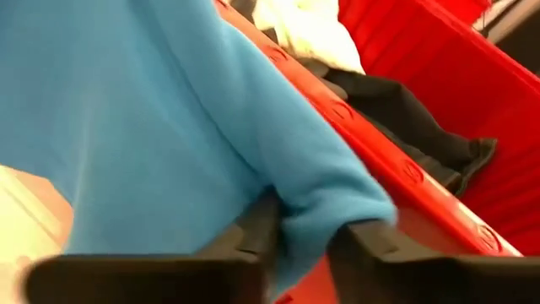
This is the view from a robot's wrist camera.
| camera range to the point at x=201, y=154 | 9.9 cm |
| farther item, the point at x=459, y=78 vs the point at x=27, y=155 | The point at x=459, y=78 |
| range to the point at x=221, y=122 | 9.8 cm |
| Distance (the point at x=201, y=154, the point at x=160, y=197) | 2.4 cm |
| the point at x=507, y=138 observed depth | 36.8 cm |
